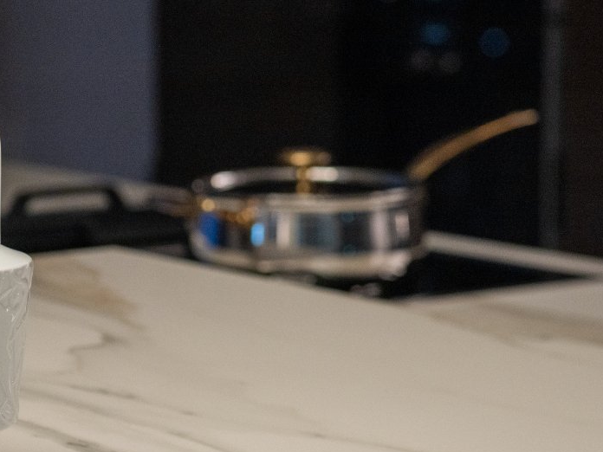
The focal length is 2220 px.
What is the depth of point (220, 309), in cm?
180.0
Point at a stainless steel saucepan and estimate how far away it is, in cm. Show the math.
Location: (318, 211)
Endpoints: (188, 235), (536, 120)
Apparent size = sqrt((536 - 188)**2 + (235 - 120)**2) = 367 px
Real size ~ 37.1 cm
Depth = focal length * real size / apparent size = 2220 * 37.1 / 367 = 224.4 cm
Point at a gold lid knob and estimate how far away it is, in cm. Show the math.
Location: (304, 164)
Endpoints: (298, 192), (308, 148)
Apparent size = sqrt((308 - 298)**2 + (192 - 148)**2) = 45 px
Real size ~ 4.9 cm
Depth = focal length * real size / apparent size = 2220 * 4.9 / 45 = 241.7 cm
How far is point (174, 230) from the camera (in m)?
2.458
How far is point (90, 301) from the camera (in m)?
1.823
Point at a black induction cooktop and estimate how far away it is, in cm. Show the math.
Location: (175, 243)
Endpoints: (6, 217), (582, 278)
Apparent size = sqrt((582 - 6)**2 + (278 - 217)**2) = 579 px
Real size ~ 61.8 cm
Depth = focal length * real size / apparent size = 2220 * 61.8 / 579 = 237.0 cm
